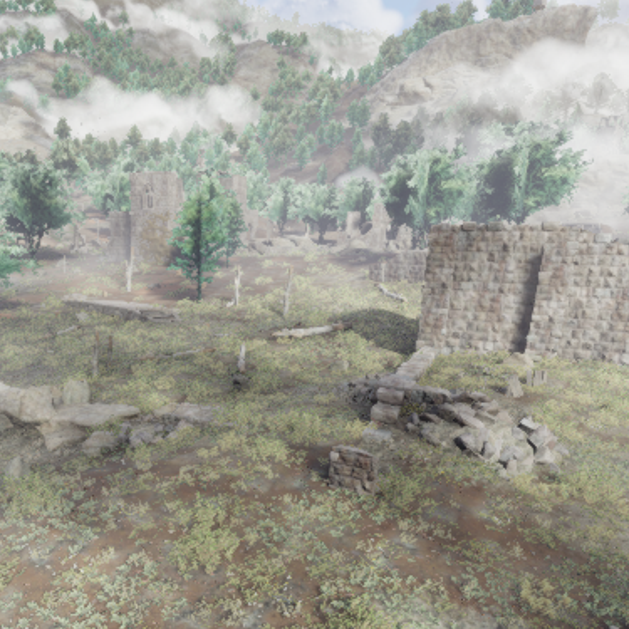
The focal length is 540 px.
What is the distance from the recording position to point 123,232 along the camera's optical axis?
7295 cm

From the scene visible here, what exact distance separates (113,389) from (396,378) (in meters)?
12.8

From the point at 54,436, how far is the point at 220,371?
955cm

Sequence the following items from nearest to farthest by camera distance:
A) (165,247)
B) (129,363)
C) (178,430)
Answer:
(178,430) < (129,363) < (165,247)

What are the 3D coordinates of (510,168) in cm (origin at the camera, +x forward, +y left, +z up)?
(5743, -1820, 1334)

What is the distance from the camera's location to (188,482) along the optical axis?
46.2ft

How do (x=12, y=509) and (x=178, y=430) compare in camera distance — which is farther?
(x=178, y=430)

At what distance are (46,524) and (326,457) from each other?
8227 millimetres

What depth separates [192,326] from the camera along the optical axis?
131 feet

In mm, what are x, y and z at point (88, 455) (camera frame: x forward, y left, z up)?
(16308, 7436, -4586)

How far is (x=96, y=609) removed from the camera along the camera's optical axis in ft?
31.7

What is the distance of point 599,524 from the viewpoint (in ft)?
46.7

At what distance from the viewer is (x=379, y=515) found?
44.7 ft

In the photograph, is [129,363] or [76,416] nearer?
[76,416]

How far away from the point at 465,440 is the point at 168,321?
30.2 meters

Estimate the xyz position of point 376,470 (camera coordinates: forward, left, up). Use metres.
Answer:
(14.41, -1.64, -4.26)

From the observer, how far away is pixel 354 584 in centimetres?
1126

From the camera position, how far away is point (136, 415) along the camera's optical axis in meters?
20.5

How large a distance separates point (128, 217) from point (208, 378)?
53547 mm

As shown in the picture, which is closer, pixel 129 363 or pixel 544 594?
pixel 544 594

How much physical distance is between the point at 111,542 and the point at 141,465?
3.65m

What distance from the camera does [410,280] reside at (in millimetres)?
50784

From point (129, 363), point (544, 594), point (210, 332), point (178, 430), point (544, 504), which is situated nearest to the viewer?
point (544, 594)
